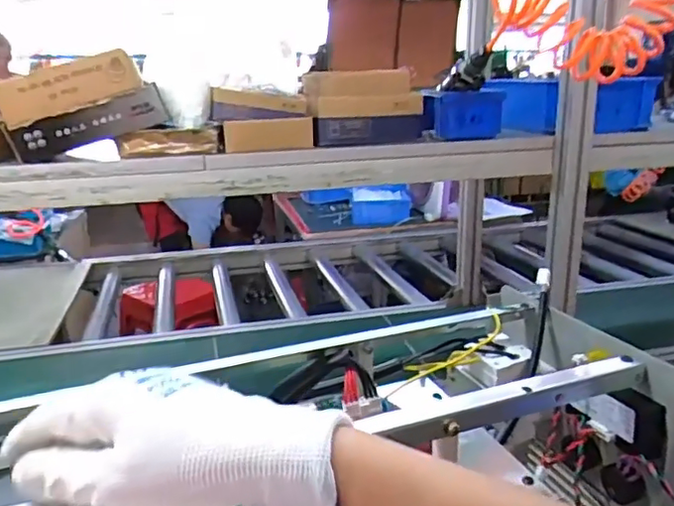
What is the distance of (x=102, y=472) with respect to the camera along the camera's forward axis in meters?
0.254

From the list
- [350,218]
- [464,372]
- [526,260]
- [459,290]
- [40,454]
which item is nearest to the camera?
[40,454]

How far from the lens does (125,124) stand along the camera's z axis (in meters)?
0.826

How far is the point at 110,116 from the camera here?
814mm

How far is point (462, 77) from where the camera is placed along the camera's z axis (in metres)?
0.892

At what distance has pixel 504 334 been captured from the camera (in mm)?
522

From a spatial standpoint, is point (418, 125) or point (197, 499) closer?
point (197, 499)

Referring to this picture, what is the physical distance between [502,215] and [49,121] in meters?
1.795

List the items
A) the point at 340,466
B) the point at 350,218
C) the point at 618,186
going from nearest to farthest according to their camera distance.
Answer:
the point at 340,466 → the point at 350,218 → the point at 618,186

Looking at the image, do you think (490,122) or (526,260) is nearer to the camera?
(490,122)

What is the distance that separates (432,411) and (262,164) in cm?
50.2

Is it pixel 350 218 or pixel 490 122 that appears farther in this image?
pixel 350 218

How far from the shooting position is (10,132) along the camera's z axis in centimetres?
78.2

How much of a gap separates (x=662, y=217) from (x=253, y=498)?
94.19 inches

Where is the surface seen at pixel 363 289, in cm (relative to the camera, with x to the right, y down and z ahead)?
(9.5, 13.1, 215.7)

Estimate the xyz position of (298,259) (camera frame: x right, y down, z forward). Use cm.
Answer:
(-12.4, 2.1, 193.7)

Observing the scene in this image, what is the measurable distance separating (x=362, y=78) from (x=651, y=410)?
64.0cm

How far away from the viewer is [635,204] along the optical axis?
2.420m

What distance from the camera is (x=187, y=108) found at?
0.864 meters

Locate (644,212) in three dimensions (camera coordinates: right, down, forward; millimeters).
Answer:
(1223, -160, 2376)

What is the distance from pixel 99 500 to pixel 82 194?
63.8 centimetres

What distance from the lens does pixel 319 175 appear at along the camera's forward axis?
0.897m

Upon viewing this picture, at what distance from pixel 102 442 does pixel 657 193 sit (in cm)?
245.3
